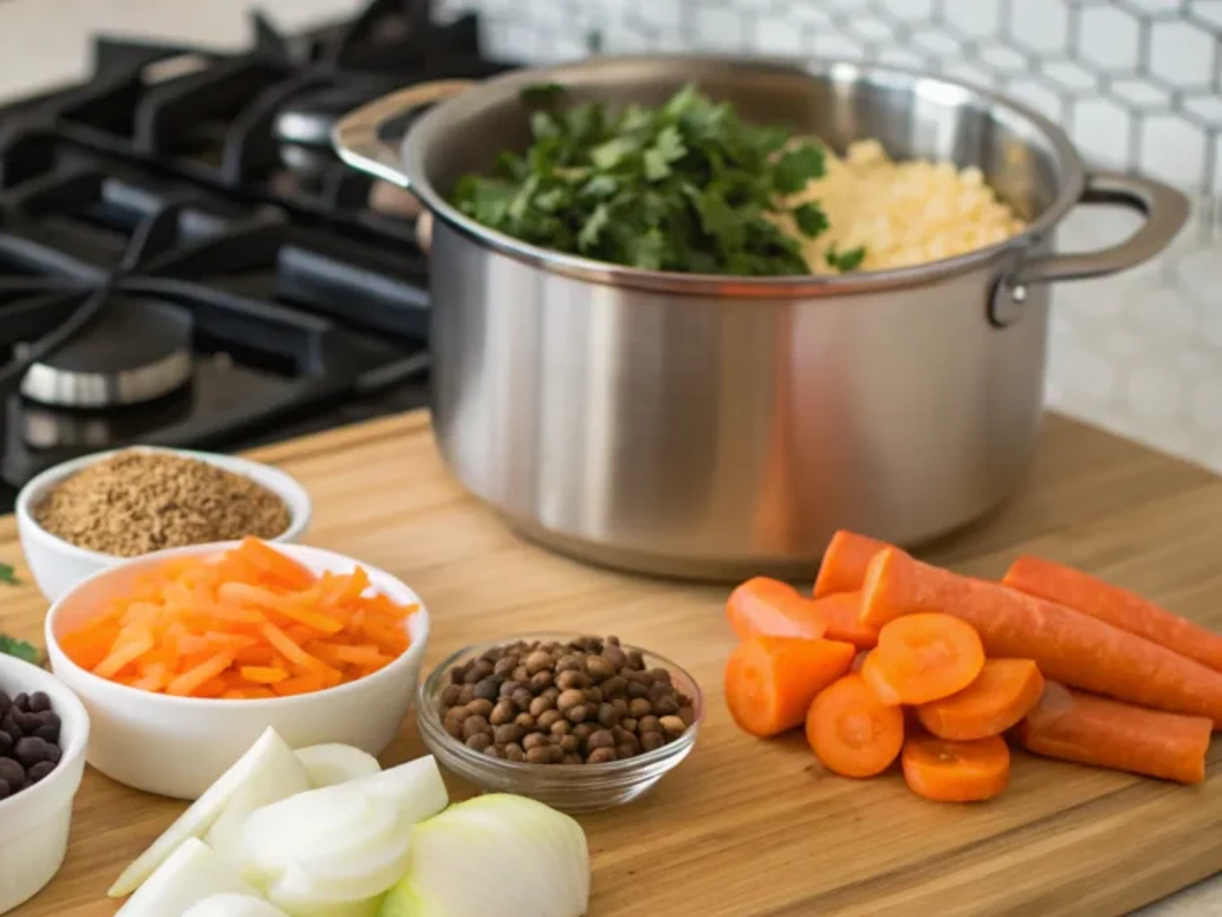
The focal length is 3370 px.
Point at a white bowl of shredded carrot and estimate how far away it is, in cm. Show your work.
Pixel: (234, 656)
Edge pixels: (57, 677), (428, 636)
Apparent size = sqrt((428 - 57)**2 + (677 - 636)**2) = 373 px
Actual size ~ 10.9 cm
Depth = focal length * actual size / apparent size = 3370 * 10.9 / 373 = 98.5 cm
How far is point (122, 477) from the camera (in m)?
1.081
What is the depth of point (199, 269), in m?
1.261
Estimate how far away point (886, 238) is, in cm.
112.6
